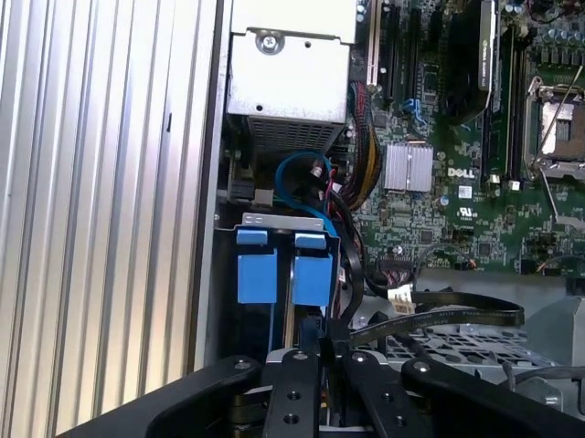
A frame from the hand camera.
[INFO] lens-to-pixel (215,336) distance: 24.0 centimetres
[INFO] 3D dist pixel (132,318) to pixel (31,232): 12.6 centimetres
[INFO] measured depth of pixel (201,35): 35.5 centimetres
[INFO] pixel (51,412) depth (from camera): 33.6 centimetres
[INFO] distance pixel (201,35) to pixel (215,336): 28.9 centimetres
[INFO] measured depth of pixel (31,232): 34.0 centimetres
